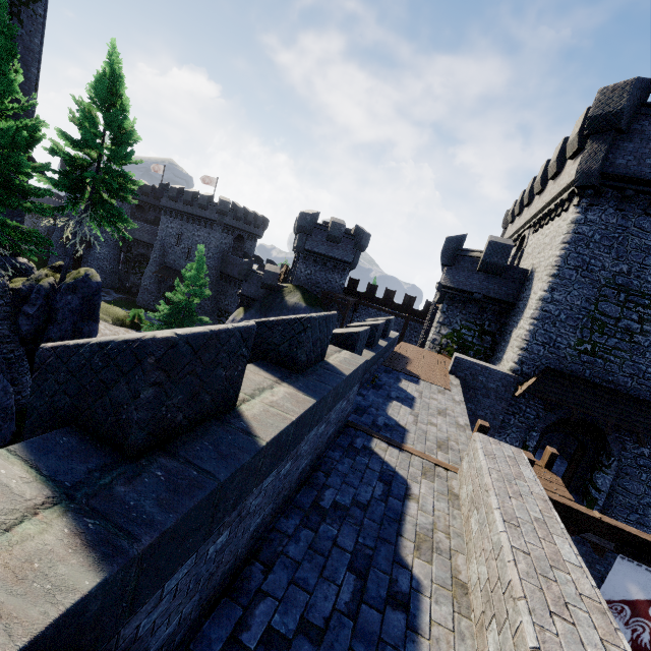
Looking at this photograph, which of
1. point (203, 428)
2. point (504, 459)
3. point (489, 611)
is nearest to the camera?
point (203, 428)

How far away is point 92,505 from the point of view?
200cm

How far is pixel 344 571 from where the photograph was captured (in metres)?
3.99

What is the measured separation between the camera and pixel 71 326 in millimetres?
20422

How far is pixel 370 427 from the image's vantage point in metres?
8.08

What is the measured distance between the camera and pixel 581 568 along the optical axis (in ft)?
12.2

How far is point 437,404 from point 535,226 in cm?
1656

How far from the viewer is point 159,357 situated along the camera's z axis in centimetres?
235

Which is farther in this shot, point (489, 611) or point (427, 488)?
point (427, 488)

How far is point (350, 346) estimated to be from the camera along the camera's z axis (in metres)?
9.09

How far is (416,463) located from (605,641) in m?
4.15

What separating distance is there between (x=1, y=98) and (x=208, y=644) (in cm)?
2062

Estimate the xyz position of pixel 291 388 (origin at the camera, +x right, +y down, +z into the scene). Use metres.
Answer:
(-0.48, 0.89, 4.63)

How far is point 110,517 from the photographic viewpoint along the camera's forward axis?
195 centimetres

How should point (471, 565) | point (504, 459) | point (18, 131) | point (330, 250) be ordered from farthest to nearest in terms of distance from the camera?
point (330, 250), point (18, 131), point (504, 459), point (471, 565)

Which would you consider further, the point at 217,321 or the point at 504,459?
the point at 217,321

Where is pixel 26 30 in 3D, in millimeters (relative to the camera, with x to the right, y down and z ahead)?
(-16753, -16582, 18266)

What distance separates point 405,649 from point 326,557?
1.18 m

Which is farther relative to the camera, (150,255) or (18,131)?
(150,255)

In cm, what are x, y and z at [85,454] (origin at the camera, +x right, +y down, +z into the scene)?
(-174, 94, 237)

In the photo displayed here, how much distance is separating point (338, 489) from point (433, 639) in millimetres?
2253

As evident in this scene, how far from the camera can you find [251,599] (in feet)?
11.1

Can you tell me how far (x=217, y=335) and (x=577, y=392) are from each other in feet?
56.0
